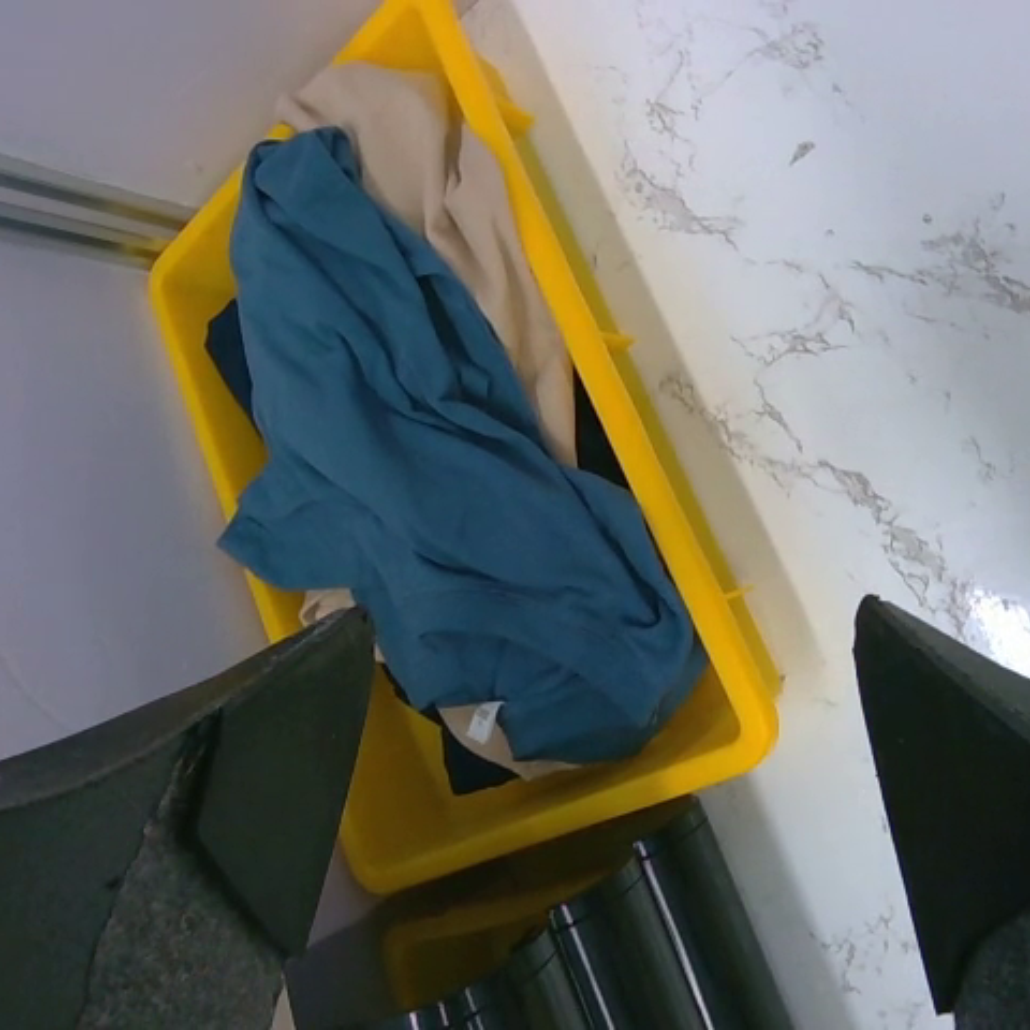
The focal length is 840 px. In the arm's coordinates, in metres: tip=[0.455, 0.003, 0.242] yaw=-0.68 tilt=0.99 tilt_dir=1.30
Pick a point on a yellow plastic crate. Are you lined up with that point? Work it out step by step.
Yellow plastic crate: pixel (404, 827)
Spot straight below the gripper: (903, 559)
Error right in the picture ≈ -0.240 m
Error up in the picture ≈ -0.140 m
Picture right, in the arm's axes = (cos(yaw), sin(yaw)) = (cos(-0.68), sin(-0.68)) = (0.778, -0.629)
Picture up, in the arm's axes = (-sin(yaw), cos(yaw)) = (0.629, 0.778)
Move = error right × picture right + error up × picture up = -0.240 × (0.778, -0.629) + (-0.140) × (0.629, 0.778) = (-0.275, 0.042) m
New position = tip + move = (0.455, 0.003) + (-0.275, 0.042) = (0.180, 0.045) m
Distance to move = √((-0.275)² + 0.042²) = 0.278 m
Lined up (within 0.02 m)? 0.278 ≥ 0.02, so no
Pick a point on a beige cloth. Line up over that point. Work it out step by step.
Beige cloth: pixel (458, 172)
Spot straight below the gripper: (903, 559)
Error right in the picture ≈ -0.166 m
Error up in the picture ≈ 0.167 m
Picture right, in the arm's axes = (cos(yaw), sin(yaw)) = (cos(-0.68), sin(-0.68)) = (0.778, -0.629)
Picture up, in the arm's axes = (-sin(yaw), cos(yaw)) = (0.629, 0.778)
Move = error right × picture right + error up × picture up = -0.166 × (0.778, -0.629) + 0.167 × (0.629, 0.778) = (-0.024, 0.234) m
New position = tip + move = (0.455, 0.003) + (-0.024, 0.234) = (0.431, 0.237) m
Distance to move = √((-0.024)² + 0.234²) = 0.235 m
Lined up before moving (within 0.02 m)? 0.235 ≥ 0.02, so no
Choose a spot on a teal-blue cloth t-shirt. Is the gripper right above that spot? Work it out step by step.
Teal-blue cloth t-shirt: pixel (415, 473)
Spot straight below the gripper: (903, 559)
Error right in the picture ≈ -0.178 m
Error up in the picture ≈ 0.037 m
Picture right, in the arm's axes = (cos(yaw), sin(yaw)) = (cos(-0.68), sin(-0.68)) = (0.778, -0.629)
Picture up, in the arm's axes = (-sin(yaw), cos(yaw)) = (0.629, 0.778)
Move = error right × picture right + error up × picture up = -0.178 × (0.778, -0.629) + 0.037 × (0.629, 0.778) = (-0.115, 0.141) m
New position = tip + move = (0.455, 0.003) + (-0.115, 0.141) = (0.340, 0.144) m
Distance to move = √((-0.115)² + 0.141²) = 0.182 m
Lined up (within 0.02 m)? 0.182 ≥ 0.02, so no
